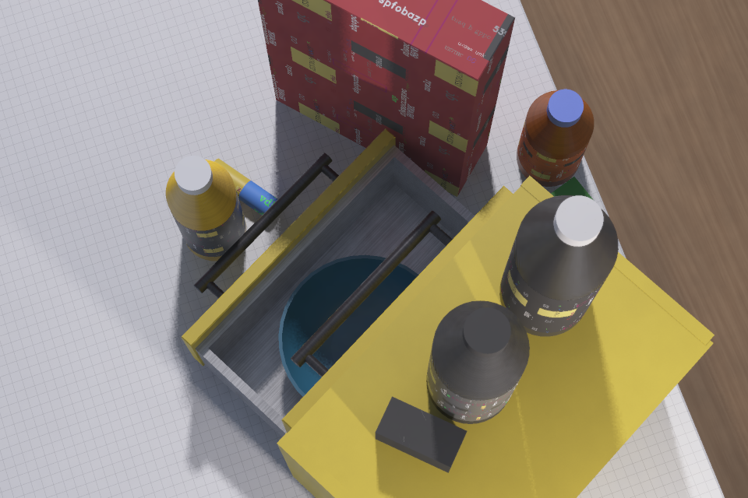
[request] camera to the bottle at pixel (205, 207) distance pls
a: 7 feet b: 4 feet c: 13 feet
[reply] b
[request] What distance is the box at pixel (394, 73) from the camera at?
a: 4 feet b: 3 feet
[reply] a
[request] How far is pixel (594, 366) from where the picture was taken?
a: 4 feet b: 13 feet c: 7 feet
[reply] a
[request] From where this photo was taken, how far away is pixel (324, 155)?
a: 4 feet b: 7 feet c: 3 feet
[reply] a
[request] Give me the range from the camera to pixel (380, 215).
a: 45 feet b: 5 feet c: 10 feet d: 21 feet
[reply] b
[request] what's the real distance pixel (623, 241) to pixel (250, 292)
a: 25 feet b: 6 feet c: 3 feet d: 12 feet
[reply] c
